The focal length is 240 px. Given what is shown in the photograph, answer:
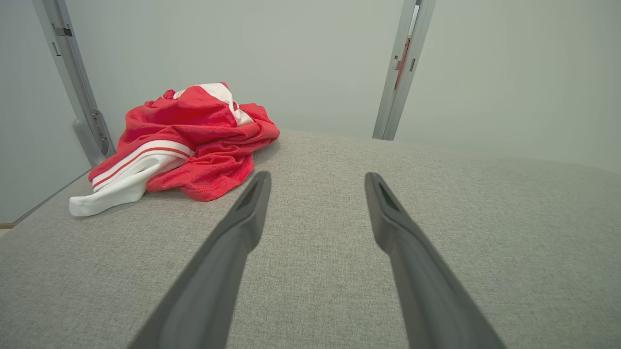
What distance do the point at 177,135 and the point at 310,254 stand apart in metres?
0.205

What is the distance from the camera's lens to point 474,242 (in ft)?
0.829

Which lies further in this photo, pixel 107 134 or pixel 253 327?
pixel 107 134

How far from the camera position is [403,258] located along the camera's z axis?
6.9 cm

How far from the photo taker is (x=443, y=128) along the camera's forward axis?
2.505 feet

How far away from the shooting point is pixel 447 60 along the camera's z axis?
0.663m

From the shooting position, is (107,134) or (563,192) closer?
(563,192)

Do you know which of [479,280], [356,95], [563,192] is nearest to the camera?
[479,280]

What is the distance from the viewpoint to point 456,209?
0.970ft

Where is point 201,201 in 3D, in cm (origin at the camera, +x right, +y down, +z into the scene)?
(-12.6, 4.2, 27.3)

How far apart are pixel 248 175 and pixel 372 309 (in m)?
0.216

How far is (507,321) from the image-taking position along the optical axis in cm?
18.8

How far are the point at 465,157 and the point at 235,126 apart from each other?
0.411m

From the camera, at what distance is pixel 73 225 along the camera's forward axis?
0.237 meters

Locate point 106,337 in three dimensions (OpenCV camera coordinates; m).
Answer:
(-0.146, 0.124, 0.160)

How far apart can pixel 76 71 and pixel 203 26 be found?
437 millimetres

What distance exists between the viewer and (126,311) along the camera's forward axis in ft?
0.573

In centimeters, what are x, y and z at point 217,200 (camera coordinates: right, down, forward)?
(-10.9, 4.1, 27.7)

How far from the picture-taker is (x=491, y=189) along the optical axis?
0.344 meters

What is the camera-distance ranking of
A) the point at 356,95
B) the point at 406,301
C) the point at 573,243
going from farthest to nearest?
the point at 356,95 → the point at 573,243 → the point at 406,301

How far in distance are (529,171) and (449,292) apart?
20.31 inches

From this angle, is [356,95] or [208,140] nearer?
[208,140]

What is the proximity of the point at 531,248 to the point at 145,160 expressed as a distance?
440 millimetres
